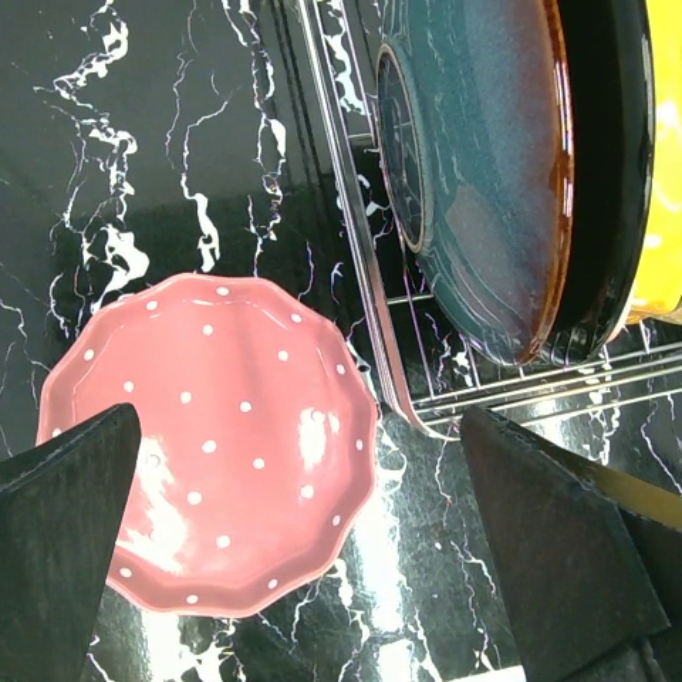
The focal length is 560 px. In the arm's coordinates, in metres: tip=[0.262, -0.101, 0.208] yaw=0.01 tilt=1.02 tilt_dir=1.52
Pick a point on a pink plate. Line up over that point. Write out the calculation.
Pink plate: at (245, 387)
Where the gripper would land: (271, 424)
Gap right in the image ≈ -0.017 m
Gap up in the image ≈ 0.022 m
Image right, in the arm's axes = (cos(yaw), sin(yaw)) = (cos(0.01), sin(0.01)) = (1.000, 0.010)
Image up, in the arm's axes = (-sin(yaw), cos(yaw)) = (-0.010, 1.000)
Move = gap right · image right + gap up · image up = -0.017 · (1.000, 0.010) + 0.022 · (-0.010, 1.000) = (-0.017, 0.022) m
Target = tip + move = (0.262, -0.101) + (-0.017, 0.022) = (0.245, -0.079) m
Length of the move = √((-0.017)² + 0.022²) = 0.028 m
Already lined up (within 0.02 m)? 0.028 ≥ 0.02, so no
